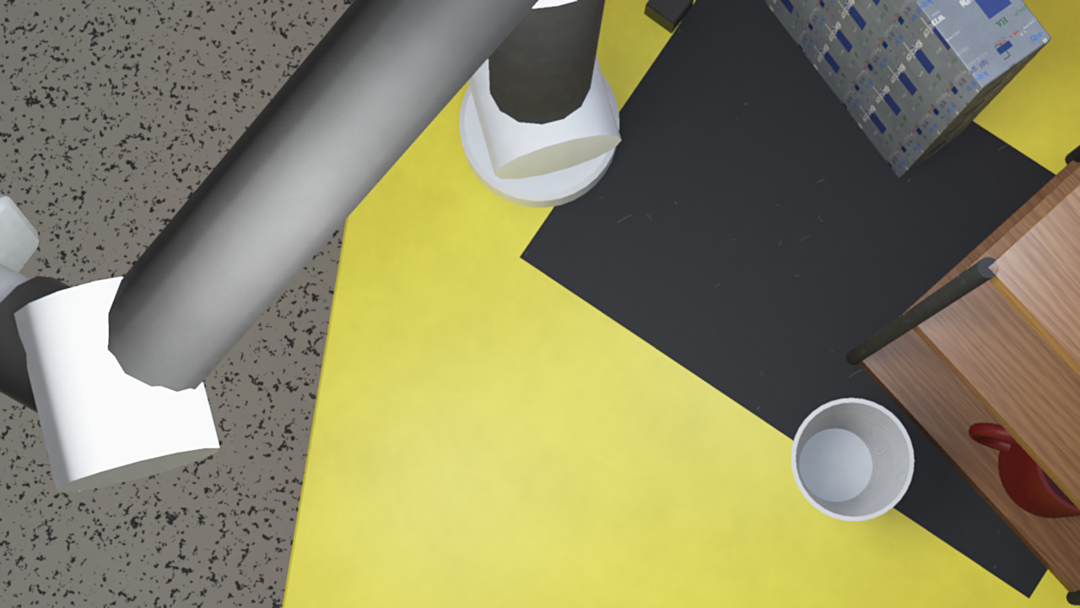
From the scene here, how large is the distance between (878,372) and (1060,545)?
0.18 meters

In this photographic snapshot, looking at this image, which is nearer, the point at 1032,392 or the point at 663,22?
the point at 1032,392

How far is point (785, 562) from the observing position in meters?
1.39

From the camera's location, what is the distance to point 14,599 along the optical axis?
7.108 ft

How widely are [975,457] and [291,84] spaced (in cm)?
66.9

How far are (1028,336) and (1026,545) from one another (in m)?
0.26

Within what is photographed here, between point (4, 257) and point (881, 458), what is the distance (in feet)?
2.14

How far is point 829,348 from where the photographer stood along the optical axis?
4.646 feet

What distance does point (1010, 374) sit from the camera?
118.6 centimetres

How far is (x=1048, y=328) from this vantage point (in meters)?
0.98

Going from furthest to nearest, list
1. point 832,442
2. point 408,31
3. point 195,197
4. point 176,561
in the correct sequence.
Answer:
point 176,561, point 832,442, point 195,197, point 408,31

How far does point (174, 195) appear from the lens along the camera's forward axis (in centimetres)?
223.3

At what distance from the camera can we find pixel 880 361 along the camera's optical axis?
1.40m

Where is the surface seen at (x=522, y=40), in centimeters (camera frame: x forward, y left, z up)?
(107.5, 1.0, 15.3)

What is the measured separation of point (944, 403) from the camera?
1.39 metres

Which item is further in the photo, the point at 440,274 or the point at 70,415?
the point at 440,274

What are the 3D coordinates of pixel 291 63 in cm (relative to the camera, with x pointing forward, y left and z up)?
(225.5, 30.2, 29.2)
